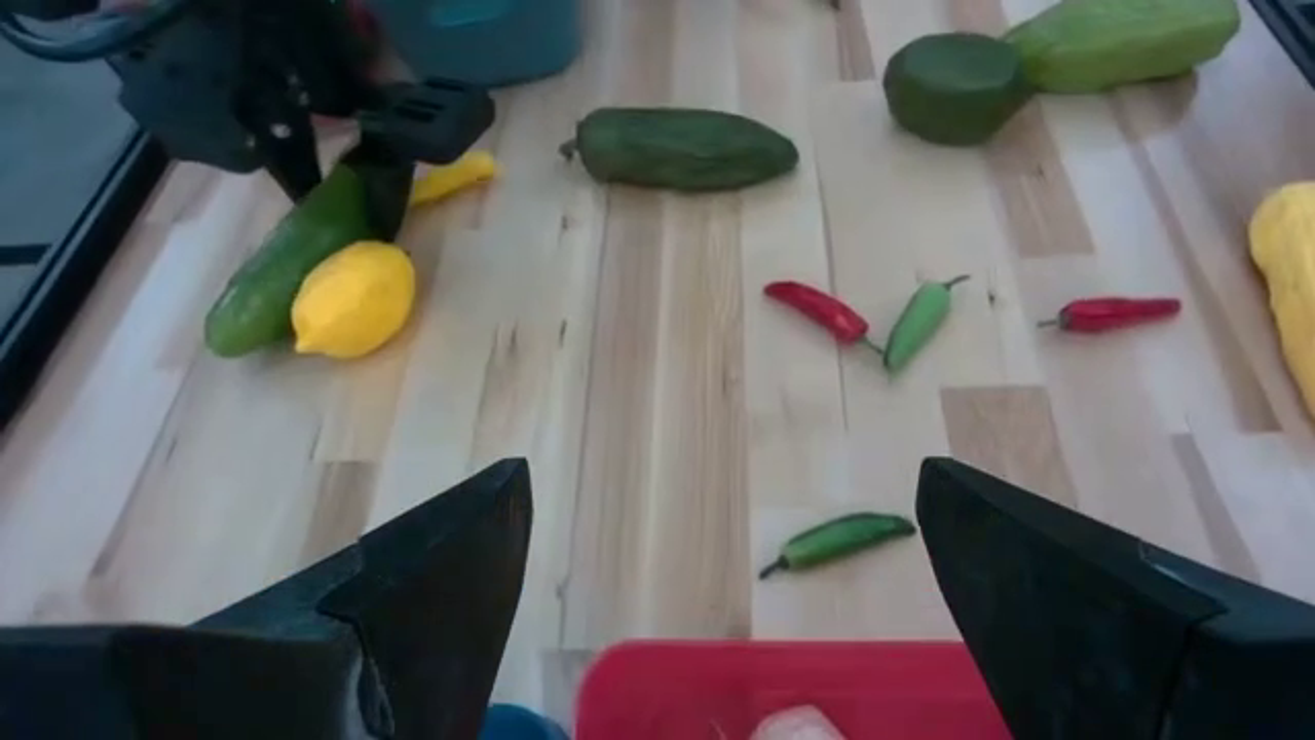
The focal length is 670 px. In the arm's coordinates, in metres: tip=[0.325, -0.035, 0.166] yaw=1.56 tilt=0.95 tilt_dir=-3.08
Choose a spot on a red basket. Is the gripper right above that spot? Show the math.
Red basket: at (668, 689)
Where the gripper would land: (737, 650)
Gap right in the picture ≈ -0.024 m
Gap up in the picture ≈ -0.006 m
Picture right, in the arm's axes = (cos(yaw), sin(yaw)) = (cos(1.56), sin(1.56)) = (0.011, 1.000)
Picture up, in the arm's axes = (-sin(yaw), cos(yaw)) = (-1.000, 0.011)
Move = gap right × picture right + gap up × picture up = -0.024 × (0.011, 1.000) + (-0.006) × (-1.000, 0.011) = (0.006, -0.024) m
New position = tip + move = (0.325, -0.035) + (0.006, -0.024) = (0.331, -0.059) m
Distance to move = √(0.006² + (-0.024)²) = 0.025 m
Lined up (within 0.02 m)? 0.025 ≥ 0.02, so no
